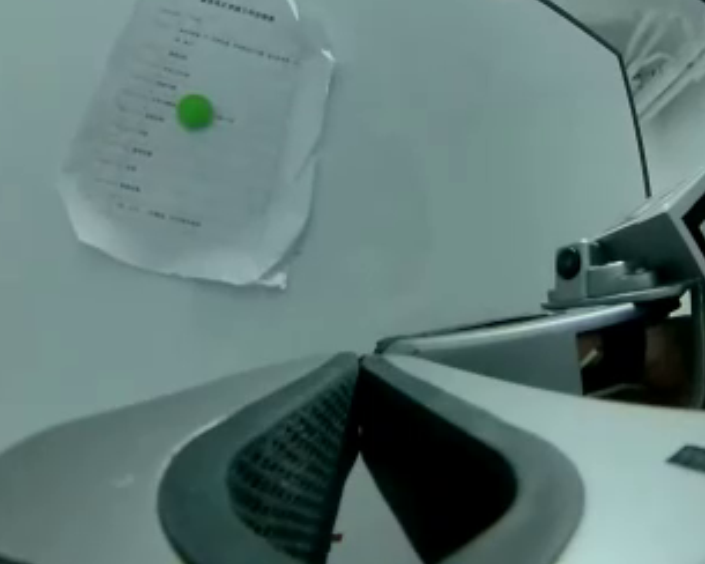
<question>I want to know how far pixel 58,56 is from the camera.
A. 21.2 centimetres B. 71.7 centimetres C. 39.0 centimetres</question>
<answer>A</answer>
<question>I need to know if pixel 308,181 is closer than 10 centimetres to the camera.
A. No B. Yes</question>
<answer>A</answer>
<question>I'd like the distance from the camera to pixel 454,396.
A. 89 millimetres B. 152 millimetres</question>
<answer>A</answer>
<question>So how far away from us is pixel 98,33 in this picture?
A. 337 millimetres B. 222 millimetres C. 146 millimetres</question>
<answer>B</answer>
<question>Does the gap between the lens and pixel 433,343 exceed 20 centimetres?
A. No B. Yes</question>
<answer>A</answer>
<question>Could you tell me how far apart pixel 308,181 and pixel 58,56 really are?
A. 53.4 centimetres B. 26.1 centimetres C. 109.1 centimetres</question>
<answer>B</answer>
